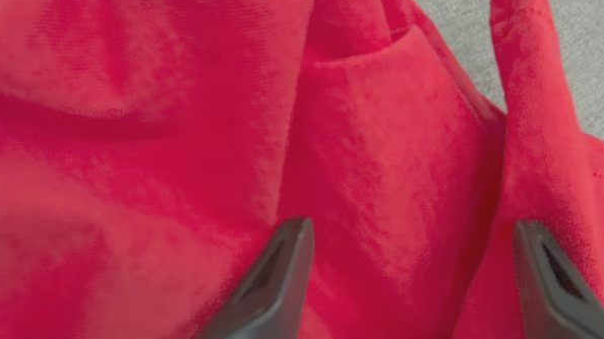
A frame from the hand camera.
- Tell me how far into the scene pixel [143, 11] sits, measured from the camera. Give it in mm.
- Pixel [143, 11] lies at roughly 100 mm from the camera.
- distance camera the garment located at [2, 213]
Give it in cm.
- Along the camera's viewing axis, the garment located at [2, 213] is 9.4 cm out.
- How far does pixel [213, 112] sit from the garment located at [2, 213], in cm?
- The distance from the garment located at [2, 213] to pixel [213, 112] is 4.0 cm.
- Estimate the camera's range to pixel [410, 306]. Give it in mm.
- The camera is separated from pixel [410, 306] by 109 mm.
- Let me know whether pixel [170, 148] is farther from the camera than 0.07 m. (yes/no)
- Yes.
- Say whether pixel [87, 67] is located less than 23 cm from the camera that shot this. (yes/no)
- Yes.
